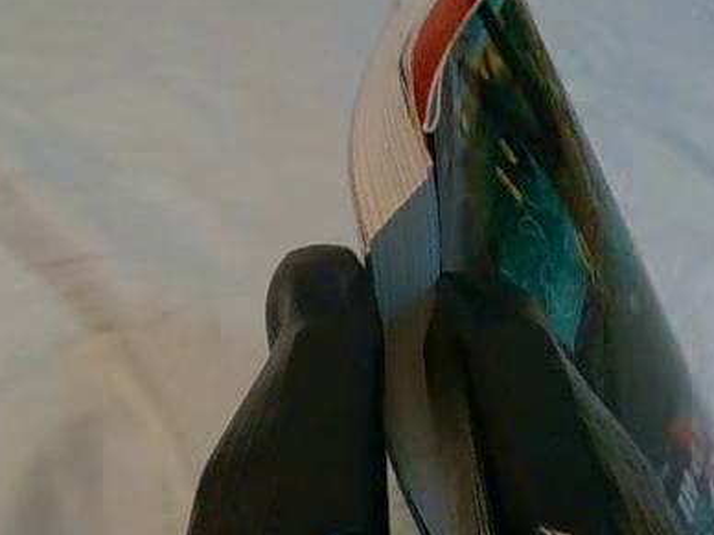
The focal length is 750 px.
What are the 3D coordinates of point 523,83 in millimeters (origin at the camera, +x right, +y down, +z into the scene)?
(30, -34, 135)

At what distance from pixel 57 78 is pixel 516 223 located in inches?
16.25

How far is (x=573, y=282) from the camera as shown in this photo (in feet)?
0.448

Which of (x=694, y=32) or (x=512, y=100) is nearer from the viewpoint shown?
(x=512, y=100)

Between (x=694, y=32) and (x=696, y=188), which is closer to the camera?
(x=696, y=188)

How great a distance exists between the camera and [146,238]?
34.2 cm

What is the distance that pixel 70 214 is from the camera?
35.2 cm

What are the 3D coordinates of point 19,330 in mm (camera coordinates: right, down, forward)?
(-135, 25, 296)

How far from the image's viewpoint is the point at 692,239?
1.127 ft

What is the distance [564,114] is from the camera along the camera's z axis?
14.7 centimetres

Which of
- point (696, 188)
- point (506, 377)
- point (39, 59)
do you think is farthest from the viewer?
point (39, 59)

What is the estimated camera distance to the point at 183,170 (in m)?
0.384

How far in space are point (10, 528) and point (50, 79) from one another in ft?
1.001

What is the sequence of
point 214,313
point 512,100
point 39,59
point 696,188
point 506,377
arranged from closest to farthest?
point 506,377 < point 512,100 < point 214,313 < point 696,188 < point 39,59

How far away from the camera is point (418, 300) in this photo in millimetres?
98

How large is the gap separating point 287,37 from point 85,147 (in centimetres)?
17.3

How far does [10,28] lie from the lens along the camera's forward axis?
510mm

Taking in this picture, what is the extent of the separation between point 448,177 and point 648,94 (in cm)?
37.9

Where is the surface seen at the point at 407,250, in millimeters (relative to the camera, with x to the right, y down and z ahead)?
(7, -2, 101)

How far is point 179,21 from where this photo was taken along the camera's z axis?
1.719 feet

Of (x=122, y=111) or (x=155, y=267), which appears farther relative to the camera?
(x=122, y=111)

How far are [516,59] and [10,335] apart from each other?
0.240 m

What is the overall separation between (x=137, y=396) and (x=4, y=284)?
3.51 inches
